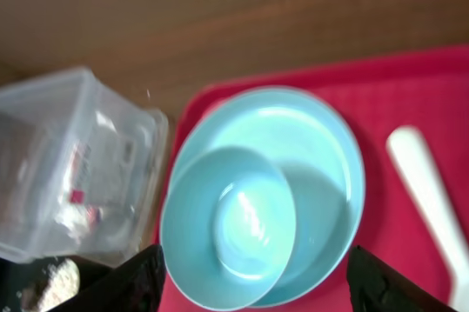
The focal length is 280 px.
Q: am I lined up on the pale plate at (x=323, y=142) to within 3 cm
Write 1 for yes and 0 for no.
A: 0
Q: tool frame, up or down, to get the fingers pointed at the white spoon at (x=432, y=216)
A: down
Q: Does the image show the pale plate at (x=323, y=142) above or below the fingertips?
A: above
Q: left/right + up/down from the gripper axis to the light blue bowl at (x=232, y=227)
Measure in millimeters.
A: 22 mm to the left / 95 mm down
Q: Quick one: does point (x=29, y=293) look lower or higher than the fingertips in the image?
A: lower
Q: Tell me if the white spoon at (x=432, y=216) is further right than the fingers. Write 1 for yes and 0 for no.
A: 1
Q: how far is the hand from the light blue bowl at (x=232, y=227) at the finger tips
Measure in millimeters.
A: 167 mm
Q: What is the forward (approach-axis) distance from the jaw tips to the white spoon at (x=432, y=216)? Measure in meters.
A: 0.080 m
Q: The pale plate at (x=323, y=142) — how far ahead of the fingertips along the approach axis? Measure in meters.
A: 0.147 m
